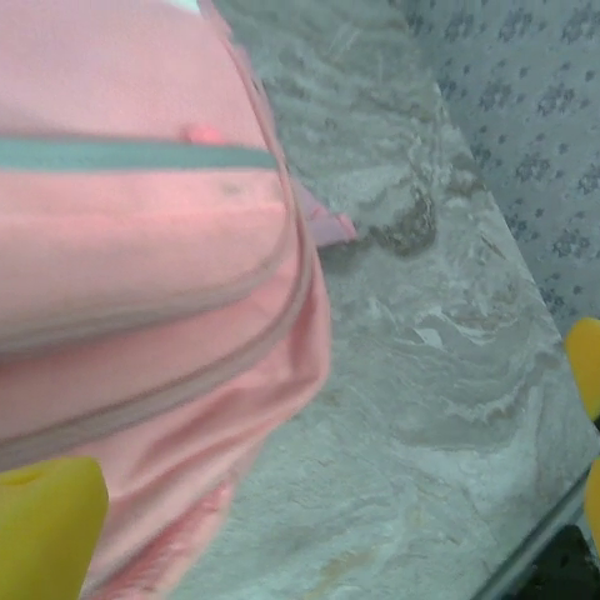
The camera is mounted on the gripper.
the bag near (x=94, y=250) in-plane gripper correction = Left 3.1 inches; up 0.8 inches
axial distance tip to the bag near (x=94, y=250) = 3.0 inches
